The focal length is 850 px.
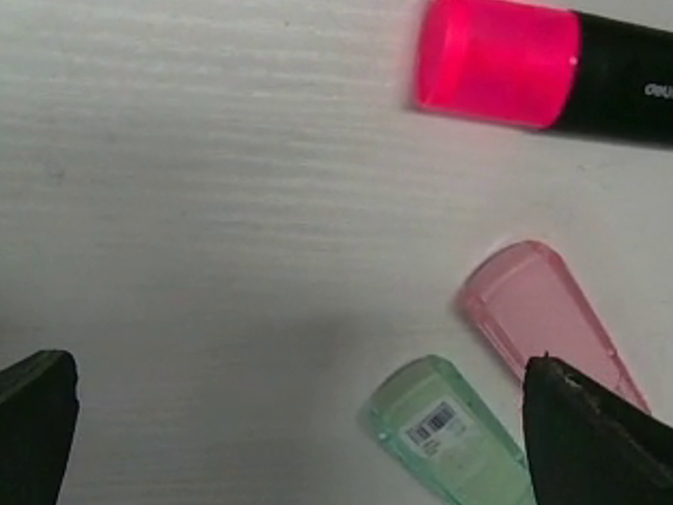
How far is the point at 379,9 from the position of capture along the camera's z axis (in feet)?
0.632

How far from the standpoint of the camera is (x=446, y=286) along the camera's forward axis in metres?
0.219

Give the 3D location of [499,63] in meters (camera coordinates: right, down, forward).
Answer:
(0.036, -0.041, 0.186)

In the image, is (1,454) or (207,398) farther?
(207,398)

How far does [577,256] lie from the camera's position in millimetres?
225

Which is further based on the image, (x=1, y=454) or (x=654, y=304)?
(x=654, y=304)

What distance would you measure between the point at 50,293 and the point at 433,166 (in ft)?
0.316

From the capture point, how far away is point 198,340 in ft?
0.686

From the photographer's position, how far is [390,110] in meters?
0.201

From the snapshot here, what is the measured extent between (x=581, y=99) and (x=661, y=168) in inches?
1.64

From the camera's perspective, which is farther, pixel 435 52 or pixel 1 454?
pixel 435 52

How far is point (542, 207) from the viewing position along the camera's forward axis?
217 millimetres

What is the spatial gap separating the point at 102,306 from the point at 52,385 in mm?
64

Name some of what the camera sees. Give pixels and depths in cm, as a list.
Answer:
- pink-capped marker [616, 91]: 19.5 cm
- white table [41, 35]: 17.9 cm

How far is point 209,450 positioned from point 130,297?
4.7 cm

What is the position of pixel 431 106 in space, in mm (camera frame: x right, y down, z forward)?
(21, -33, 192)

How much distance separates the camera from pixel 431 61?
7.42 inches

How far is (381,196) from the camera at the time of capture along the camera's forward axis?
0.679 ft
